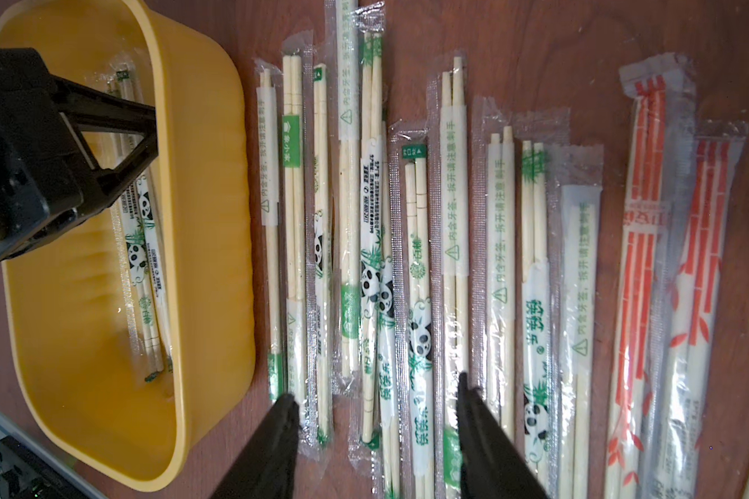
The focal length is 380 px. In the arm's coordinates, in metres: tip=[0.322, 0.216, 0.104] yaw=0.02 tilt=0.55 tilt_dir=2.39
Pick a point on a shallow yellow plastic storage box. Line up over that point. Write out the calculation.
Shallow yellow plastic storage box: pixel (125, 425)
Spot straight below the gripper: (463, 304)
Error right in the image ≈ -0.205 m
Error up in the image ≈ -0.094 m
Image right, in the arm's axes = (cos(yaw), sin(yaw)) = (cos(0.02), sin(0.02)) = (1.000, 0.020)
Image up, in the arm's axes = (-sin(yaw), cos(yaw)) = (-0.020, 1.000)
Move = error right × image right + error up × image up = -0.205 × (1.000, 0.020) + (-0.094) × (-0.020, 1.000) = (-0.203, -0.098) m
Target = tip + move = (0.322, 0.216) + (-0.203, -0.098) = (0.119, 0.118) m
Distance to move = √((-0.203)² + (-0.098)²) = 0.225 m
Already lined up (within 0.02 m)? 0.225 ≥ 0.02, so no
